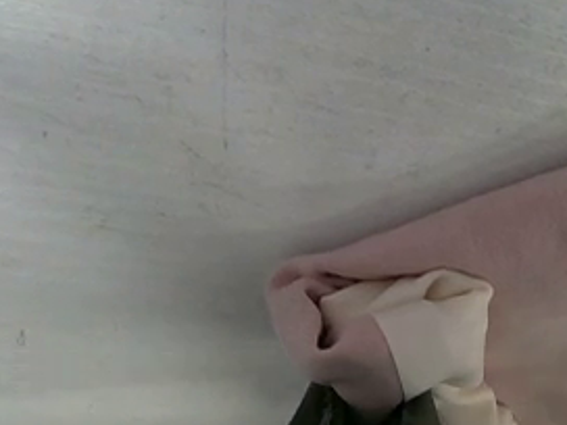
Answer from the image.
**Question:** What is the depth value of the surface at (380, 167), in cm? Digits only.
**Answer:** 12.1

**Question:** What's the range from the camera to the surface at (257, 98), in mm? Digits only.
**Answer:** 112

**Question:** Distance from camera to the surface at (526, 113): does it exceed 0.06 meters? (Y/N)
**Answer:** Y

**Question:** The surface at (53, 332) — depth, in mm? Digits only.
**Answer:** 143

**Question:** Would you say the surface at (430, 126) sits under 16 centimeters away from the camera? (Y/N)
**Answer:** Y

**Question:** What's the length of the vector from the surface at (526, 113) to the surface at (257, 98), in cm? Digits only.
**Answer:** 3.8

